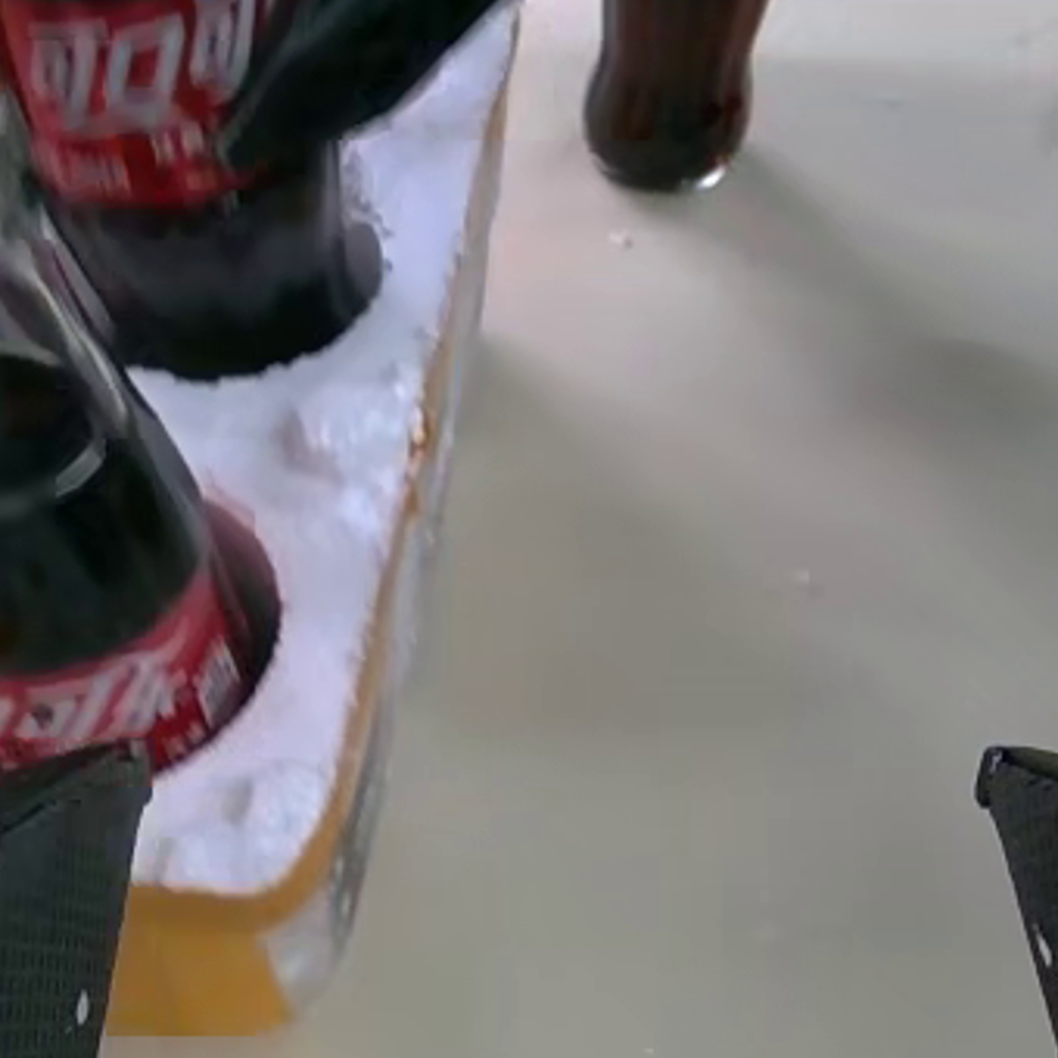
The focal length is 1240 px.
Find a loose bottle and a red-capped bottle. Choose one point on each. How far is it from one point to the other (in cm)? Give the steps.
Loose bottle: at (670, 63), depth ≈ 36.5 cm
Red-capped bottle: at (4, 536), depth ≈ 14.7 cm
Gap across the image ≈ 20.6 cm
Depth gap = 36.5 - 14.7 = 21.8 cm
Total distance = sqrt(gap across the image^2 + depth gap^2) = sqrt(20.6^2 + 21.8^2) = 30.0 cm
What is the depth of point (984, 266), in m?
0.384
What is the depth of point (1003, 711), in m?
0.292
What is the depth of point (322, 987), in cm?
24.6
